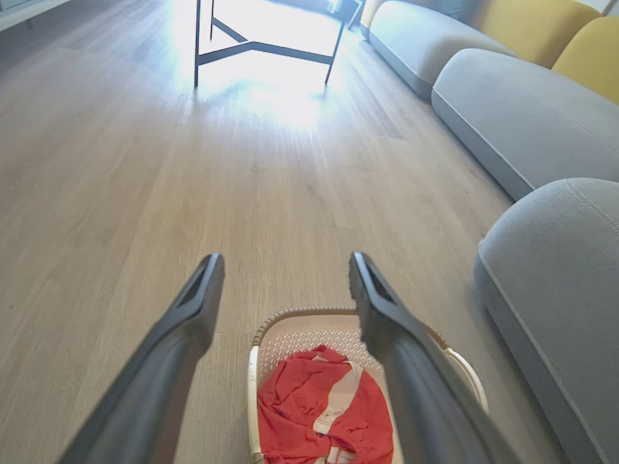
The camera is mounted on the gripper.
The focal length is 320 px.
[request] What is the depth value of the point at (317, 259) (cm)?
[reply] 74.7 cm.
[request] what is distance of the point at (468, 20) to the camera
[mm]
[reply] 2159 mm.
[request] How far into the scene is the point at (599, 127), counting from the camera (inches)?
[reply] 35.9 in.
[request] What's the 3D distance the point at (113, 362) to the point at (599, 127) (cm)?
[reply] 133.3 cm.
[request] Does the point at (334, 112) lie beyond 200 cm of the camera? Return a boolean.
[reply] False
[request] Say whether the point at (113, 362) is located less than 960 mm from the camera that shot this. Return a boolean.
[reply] True
